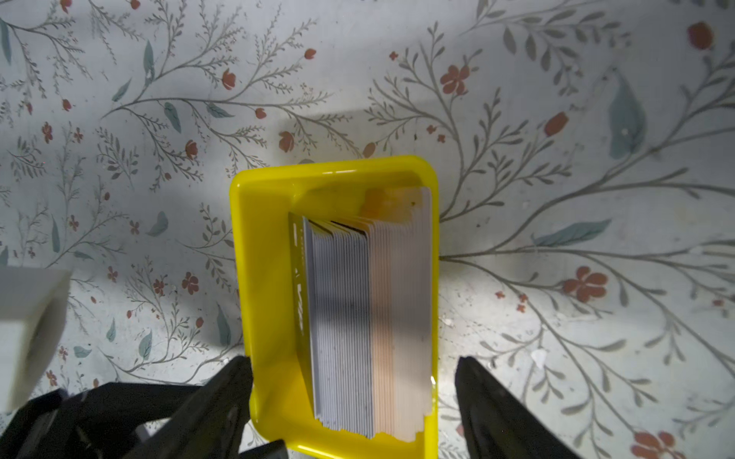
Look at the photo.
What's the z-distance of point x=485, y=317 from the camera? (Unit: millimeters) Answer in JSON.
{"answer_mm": 132}
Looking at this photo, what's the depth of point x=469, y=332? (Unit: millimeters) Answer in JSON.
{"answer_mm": 135}
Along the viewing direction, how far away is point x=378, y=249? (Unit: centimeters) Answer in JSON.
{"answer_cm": 10.1}
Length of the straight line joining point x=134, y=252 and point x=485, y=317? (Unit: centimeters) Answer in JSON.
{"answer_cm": 26.5}
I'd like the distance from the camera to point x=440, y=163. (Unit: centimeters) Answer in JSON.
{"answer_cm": 13.0}
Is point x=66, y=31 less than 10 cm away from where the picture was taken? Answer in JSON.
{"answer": false}
